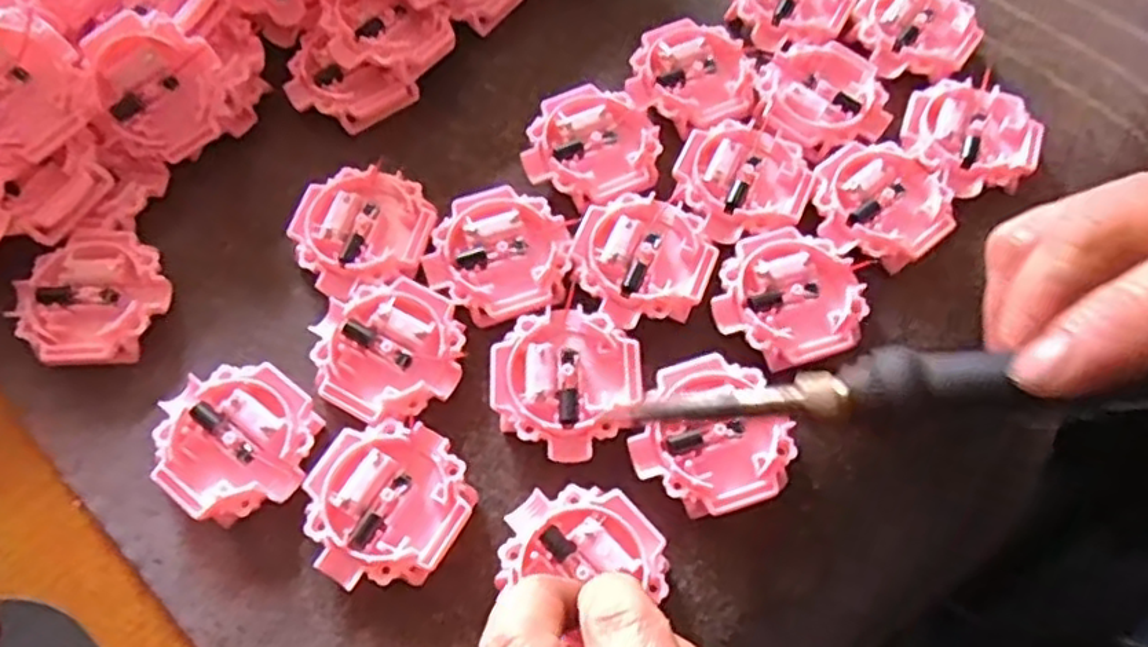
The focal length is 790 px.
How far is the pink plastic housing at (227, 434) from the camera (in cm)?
27.5
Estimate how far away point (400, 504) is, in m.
0.258
